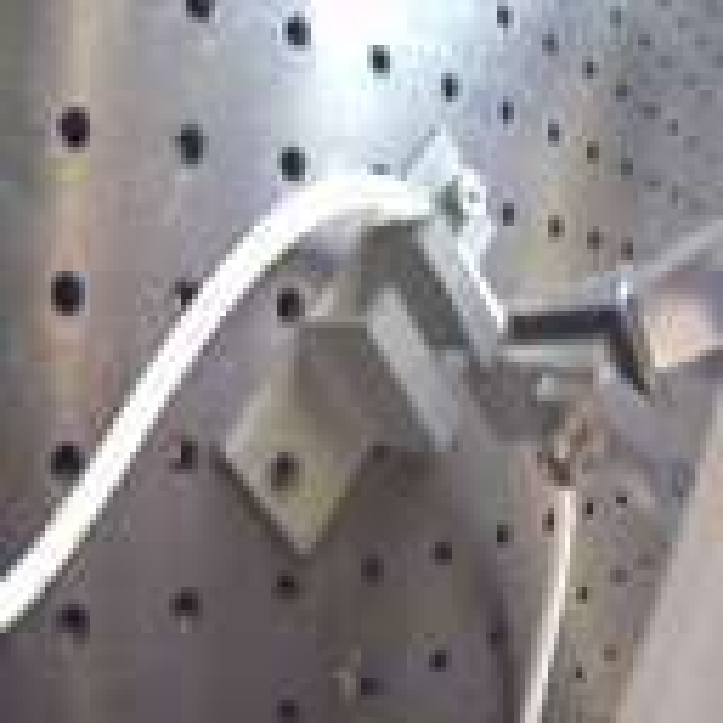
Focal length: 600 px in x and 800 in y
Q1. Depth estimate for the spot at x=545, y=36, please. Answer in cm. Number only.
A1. 19.2

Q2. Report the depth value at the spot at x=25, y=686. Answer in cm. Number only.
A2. 9.9

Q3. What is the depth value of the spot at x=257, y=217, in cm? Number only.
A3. 12.9

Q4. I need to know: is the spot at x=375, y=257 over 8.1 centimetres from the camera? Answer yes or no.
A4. yes

